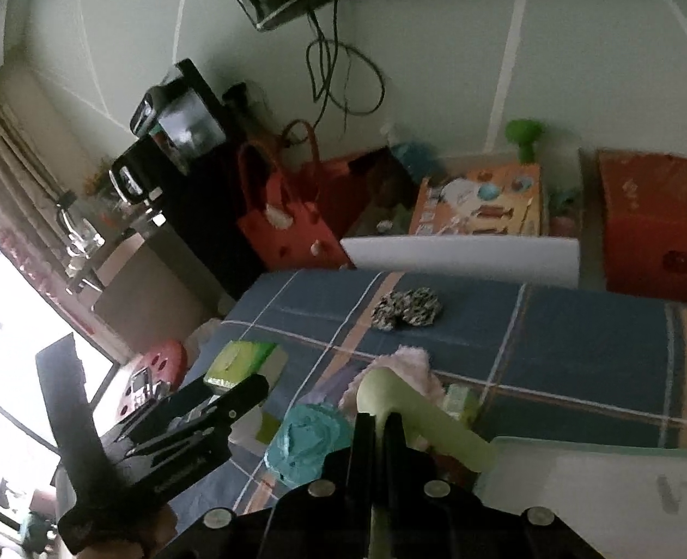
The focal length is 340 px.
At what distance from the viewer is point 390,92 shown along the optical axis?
0.657 metres

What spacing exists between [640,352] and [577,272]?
15.5 cm

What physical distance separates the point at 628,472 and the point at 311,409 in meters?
0.310

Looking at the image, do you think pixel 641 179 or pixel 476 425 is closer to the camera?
pixel 476 425

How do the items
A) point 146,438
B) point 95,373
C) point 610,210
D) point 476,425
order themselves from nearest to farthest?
point 146,438 → point 476,425 → point 610,210 → point 95,373

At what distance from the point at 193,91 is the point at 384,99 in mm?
488

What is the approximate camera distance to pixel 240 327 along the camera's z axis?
639 mm

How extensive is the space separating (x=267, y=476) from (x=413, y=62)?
2.527ft

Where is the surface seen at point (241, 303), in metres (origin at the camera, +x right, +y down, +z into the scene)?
(-0.223, 0.047, 0.710)

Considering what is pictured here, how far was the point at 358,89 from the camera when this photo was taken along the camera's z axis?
0.684 metres

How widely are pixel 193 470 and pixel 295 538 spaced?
0.398 feet

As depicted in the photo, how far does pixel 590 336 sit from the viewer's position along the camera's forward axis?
0.293 meters

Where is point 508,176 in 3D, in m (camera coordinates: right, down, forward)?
(0.274, -0.186, 0.508)

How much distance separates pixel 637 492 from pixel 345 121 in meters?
0.860

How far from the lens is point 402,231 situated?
595mm

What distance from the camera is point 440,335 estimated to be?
15.69 inches

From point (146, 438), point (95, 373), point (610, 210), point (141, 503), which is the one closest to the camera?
point (141, 503)

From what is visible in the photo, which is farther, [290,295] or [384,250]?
[290,295]

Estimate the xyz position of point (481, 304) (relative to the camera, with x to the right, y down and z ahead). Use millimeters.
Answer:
(177, 29, 404)

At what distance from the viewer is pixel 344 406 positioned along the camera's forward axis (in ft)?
1.083

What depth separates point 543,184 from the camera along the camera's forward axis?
18.65 inches

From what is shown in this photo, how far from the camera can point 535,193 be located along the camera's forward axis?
18.11 inches

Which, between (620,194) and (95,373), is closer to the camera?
(620,194)
